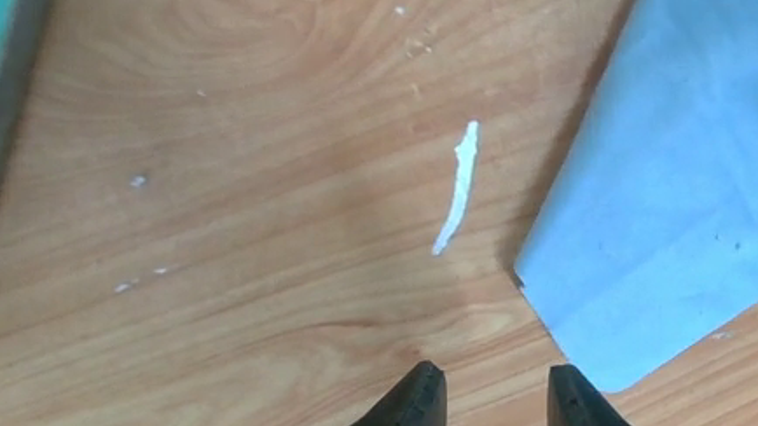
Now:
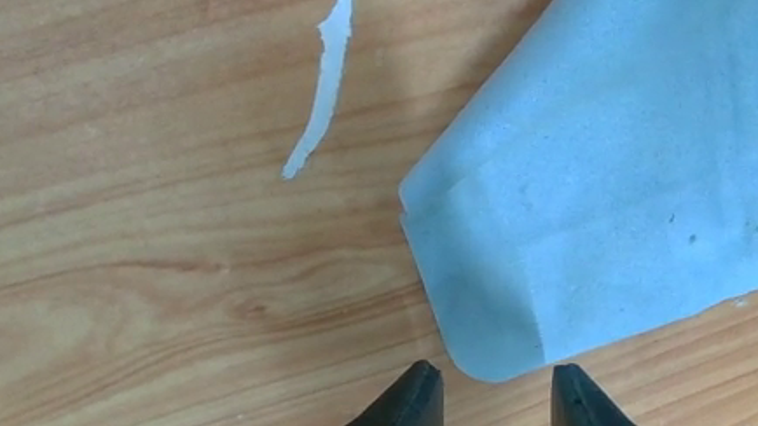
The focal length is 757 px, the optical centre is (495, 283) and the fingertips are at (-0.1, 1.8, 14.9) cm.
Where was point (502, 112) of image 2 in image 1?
[575, 190]
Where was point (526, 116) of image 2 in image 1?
[591, 191]
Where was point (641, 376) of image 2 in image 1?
[702, 391]
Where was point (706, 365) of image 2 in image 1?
[754, 379]
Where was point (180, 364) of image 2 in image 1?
[359, 397]
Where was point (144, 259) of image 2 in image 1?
[337, 320]
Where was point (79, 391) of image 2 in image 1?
[288, 423]
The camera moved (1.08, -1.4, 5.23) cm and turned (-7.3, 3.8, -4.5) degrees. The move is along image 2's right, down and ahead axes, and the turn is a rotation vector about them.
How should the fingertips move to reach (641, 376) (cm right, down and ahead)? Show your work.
In image 1: (702, 391)
Lens distortion: small
Without the rotation = (702, 391) rotated by (7.3, -3.8, 4.5) degrees = (642, 306)
Shift in y = 306 - 376 = -70 px
Pixels from centre = 306 - 283 = 23 px
Depth = (focal length * move down - pixels from centre * move ahead) / shift = (757 * (-1.4) - 23 * 5.23) / (-70) = (-1059.8 - 120.29) / (-70) = -1180.09 / (-70) = 16.9 cm
Right of the camera = (x - centre x) * depth / focal length = (641 - 495) * 16.9 / 757 = 3.3 cm
Down from the camera = (y - centre y) * depth / focal length = (376 - 283) * 16.9 / 757 = 2.1 cm
From the fingertips = (right, down, depth) - fingertips = (3.3, 2.1, 16.9) - (-0.1, 1.8, 14.9) = (3.4, 0.3, 2.0) cm
Between the fingers? maybe
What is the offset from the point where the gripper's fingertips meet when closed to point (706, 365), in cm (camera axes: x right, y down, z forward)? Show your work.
In image 1: (754, 379)
Lens distortion: small
Without the rotation = (754, 379) rotated by (7.3, -3.8, 4.5) degrees = (693, 299)
Shift in y = 299 - 365 = -66 px
Pixels from centre = 299 - 283 = 16 px
Depth = (focal length * move down - pixels from centre * move ahead) / shift = (757 * (-1.4) - 16 * 5.23) / (-66) = (-1059.8 - 83.68) / (-66) = -1143.48 / (-66) = 17.3 cm
Right of the camera = (x - centre x) * depth / focal length = (706 - 495) * 17.3 / 757 = 4.8 cm
Down from the camera = (y - centre y) * depth / focal length = (365 - 283) * 17.3 / 757 = 1.9 cm
From the fingertips = (right, down, depth) - fingertips = (4.8, 1.9, 17.3) - (-0.1, 1.8, 14.9) = (4.9, 0.1, 2.4) cm
Between the fingers? no
